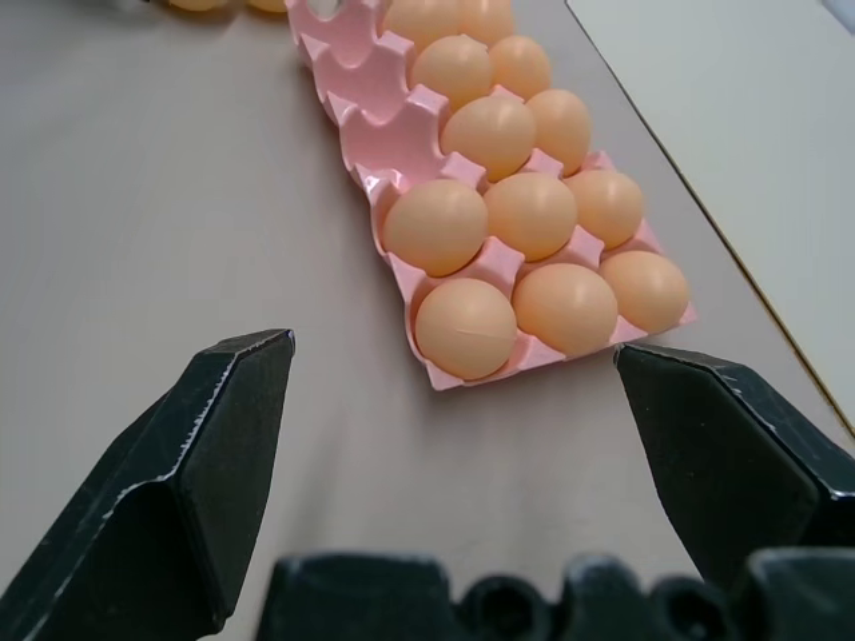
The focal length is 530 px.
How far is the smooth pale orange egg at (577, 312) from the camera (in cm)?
21.1
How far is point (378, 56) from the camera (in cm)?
26.8
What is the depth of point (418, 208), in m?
0.207
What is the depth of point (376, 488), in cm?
18.3
